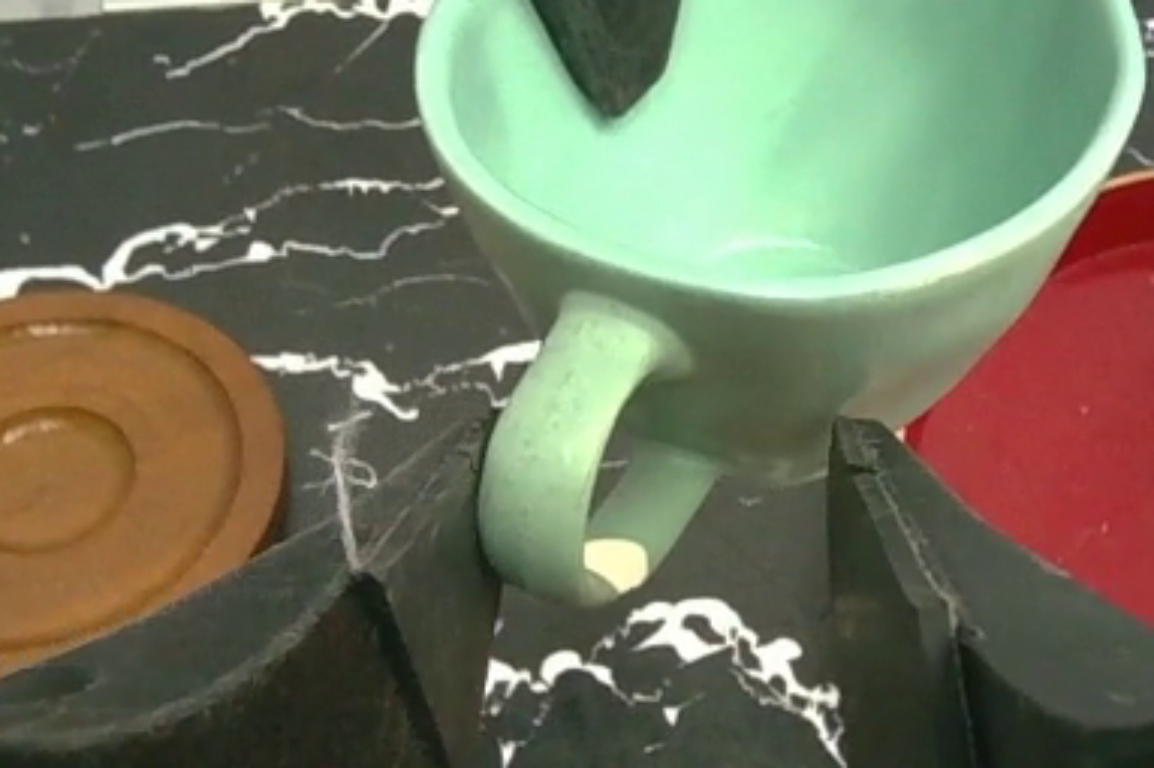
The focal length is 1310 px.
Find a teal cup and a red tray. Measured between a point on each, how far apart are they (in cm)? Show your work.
Teal cup: pixel (775, 245), depth ~ 20.4 cm
Red tray: pixel (1095, 435), depth ~ 37.5 cm
Gap in the image plane ~ 10.9 cm
Depth gap = 37.5 - 20.4 = 17.1 cm
Total distance = sqrt(gap in the image plane**2 + depth gap**2) = sqrt(10.9**2 + 17.1**2) = 20.3 cm
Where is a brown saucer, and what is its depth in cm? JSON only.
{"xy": [28, 480], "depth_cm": 30.5}
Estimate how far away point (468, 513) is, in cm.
11.9
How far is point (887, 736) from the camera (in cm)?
8.2
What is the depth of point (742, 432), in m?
0.145
